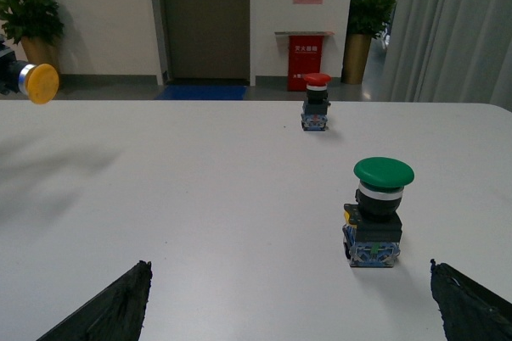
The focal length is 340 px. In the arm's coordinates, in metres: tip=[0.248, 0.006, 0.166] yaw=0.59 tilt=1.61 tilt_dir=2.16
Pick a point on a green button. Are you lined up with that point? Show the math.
Green button: pixel (378, 171)
Where the gripper would land if lowered straight down: below the image
Error right in the image ~ 0.069 m
Error up in the image ~ 0.119 m
Image right, in the arm's axes = (cos(yaw), sin(yaw)) = (cos(0.59), sin(0.59)) = (0.831, 0.556)
Image up, in the arm's axes = (-sin(yaw), cos(yaw)) = (-0.556, 0.831)
Move = error right * image right + error up * image up = 0.069 * (0.831, 0.556) + 0.119 * (-0.556, 0.831) = (-0.009, 0.137) m
Target = tip + move = (0.248, 0.006) + (-0.009, 0.137) = (0.239, 0.143) m
Distance to move = sqrt((-0.009)**2 + 0.137**2) = 0.137 m
Lined up (within 0.02 m)? 0.137 >= 0.02, so no
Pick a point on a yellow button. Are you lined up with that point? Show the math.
Yellow button: pixel (42, 80)
Where the gripper would land if lowered straight down: below the image
Error right in the image ~ -0.225 m
Error up in the image ~ 0.275 m
Image right, in the arm's axes = (cos(yaw), sin(yaw)) = (cos(0.59), sin(0.59)) = (0.831, 0.556)
Image up, in the arm's axes = (-sin(yaw), cos(yaw)) = (-0.556, 0.831)
Move = error right * image right + error up * image up = -0.225 * (0.831, 0.556) + 0.275 * (-0.556, 0.831) = (-0.340, 0.103) m
Target = tip + move = (0.248, 0.006) + (-0.340, 0.103) = (-0.092, 0.109) m
Distance to move = sqrt((-0.340)**2 + 0.103**2) = 0.355 m
Lined up (within 0.02 m)? 0.355 >= 0.02, so no
